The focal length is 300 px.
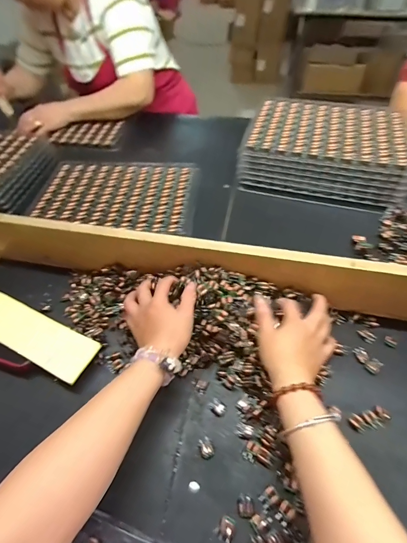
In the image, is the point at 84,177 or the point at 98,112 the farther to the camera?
the point at 98,112

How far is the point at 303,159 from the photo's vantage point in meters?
0.61

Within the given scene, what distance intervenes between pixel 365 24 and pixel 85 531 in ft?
9.05

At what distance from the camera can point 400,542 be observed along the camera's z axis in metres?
0.21

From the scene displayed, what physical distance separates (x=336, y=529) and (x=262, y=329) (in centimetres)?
19.8

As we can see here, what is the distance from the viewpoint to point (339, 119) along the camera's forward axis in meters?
0.68

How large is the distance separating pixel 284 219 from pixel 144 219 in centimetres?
49.0

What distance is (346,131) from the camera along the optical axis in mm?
649

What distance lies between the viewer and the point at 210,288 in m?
0.42

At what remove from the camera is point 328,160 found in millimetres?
603

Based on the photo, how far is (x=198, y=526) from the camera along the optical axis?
1.048ft

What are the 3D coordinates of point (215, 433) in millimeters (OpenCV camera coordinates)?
(15, 200, 373)

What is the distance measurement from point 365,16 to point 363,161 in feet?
6.68

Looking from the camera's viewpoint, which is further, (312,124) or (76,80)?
(76,80)

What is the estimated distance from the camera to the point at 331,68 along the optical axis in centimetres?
223.4

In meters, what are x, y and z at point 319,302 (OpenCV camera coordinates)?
(0.163, 0.044, 0.424)

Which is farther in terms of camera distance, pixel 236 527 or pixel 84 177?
pixel 84 177

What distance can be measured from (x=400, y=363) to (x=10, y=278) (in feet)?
2.23

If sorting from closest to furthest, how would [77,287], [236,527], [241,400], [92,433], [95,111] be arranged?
[92,433] → [236,527] → [241,400] → [77,287] → [95,111]

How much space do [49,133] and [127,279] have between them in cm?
58.3

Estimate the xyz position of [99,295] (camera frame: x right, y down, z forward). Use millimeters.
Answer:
(-168, 39, 486)

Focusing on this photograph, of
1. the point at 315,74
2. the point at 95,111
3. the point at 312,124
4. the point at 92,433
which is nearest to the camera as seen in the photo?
the point at 92,433

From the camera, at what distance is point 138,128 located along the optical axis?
0.85m
